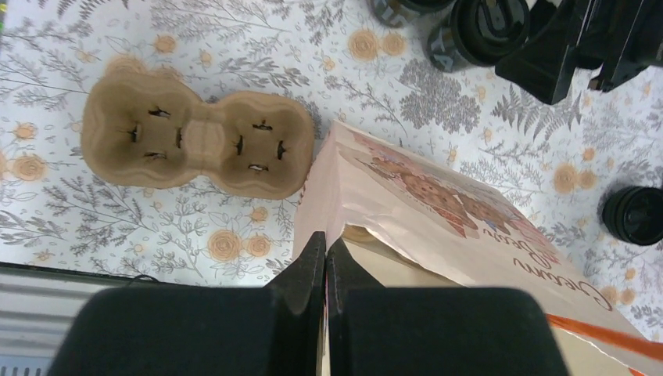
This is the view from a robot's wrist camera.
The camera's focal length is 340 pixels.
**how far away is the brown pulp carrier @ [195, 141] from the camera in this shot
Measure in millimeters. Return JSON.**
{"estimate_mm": 327}

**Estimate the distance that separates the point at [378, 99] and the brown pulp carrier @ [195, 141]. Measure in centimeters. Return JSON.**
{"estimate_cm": 23.2}

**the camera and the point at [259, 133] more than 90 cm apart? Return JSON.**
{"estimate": false}

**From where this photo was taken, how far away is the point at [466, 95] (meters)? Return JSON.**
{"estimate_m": 0.462}

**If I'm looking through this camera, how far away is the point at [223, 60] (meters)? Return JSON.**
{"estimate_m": 0.391}

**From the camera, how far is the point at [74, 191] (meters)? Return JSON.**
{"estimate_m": 0.371}

